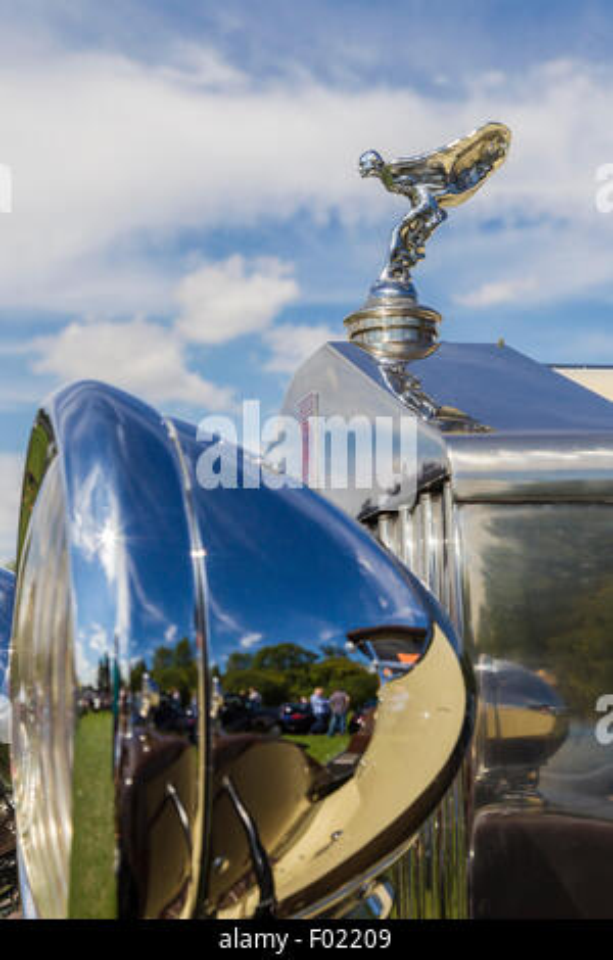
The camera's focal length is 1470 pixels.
When you look at this picture and think about how far things are from the camera, which would you say is nearer, the chrome hood ornament or the surface at (534,750)?
surface at (534,750)
How far is the surface at (417,466) from the chrome hood ornament at (413,231), in centimeters?
24.2
how far away is the surface at (417,466) from the camera in this shot
Give it in centimeters.
70.9
What is the depth value of the surface at (287,701), in centimeters?
52.2
The surface at (466,570): more than 100 cm from the lens or not?
no
